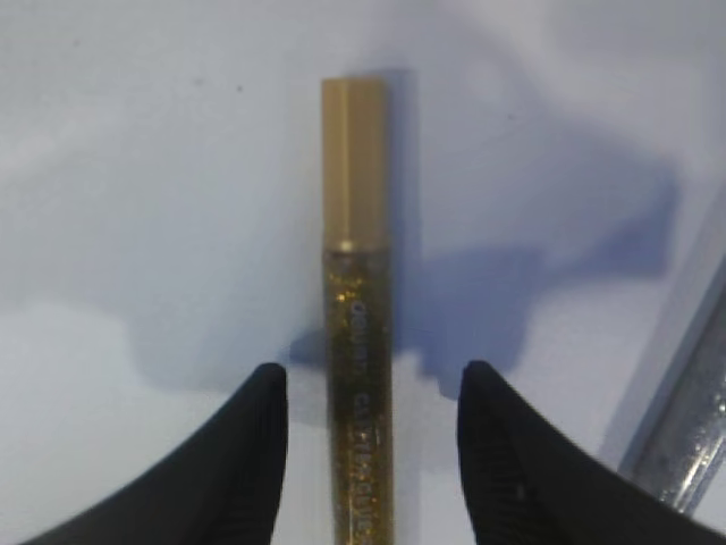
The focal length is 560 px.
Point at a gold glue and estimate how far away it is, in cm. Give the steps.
Pixel: (355, 341)
Edges: (324, 311), (392, 310)
Apparent span = √((392 - 324)² + (311 - 310)²) = 68 px
Actual span ≈ 1.5 cm
Distance from the camera = focal length · actual span / apparent span = 560 · 1.5 / 68 = 12.4 cm
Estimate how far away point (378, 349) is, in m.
0.119
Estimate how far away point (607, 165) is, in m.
0.121
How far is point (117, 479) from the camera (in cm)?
13.6
